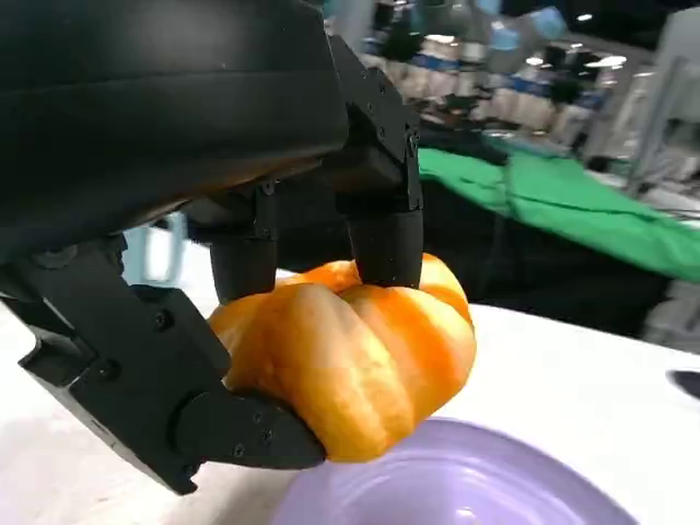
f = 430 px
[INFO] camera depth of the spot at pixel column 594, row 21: 2.42 m.
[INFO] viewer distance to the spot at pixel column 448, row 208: 0.63 m.
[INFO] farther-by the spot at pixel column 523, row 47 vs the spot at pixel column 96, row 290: 0.95 m.
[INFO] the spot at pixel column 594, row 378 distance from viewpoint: 0.39 m.
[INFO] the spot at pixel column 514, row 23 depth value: 1.01 m.
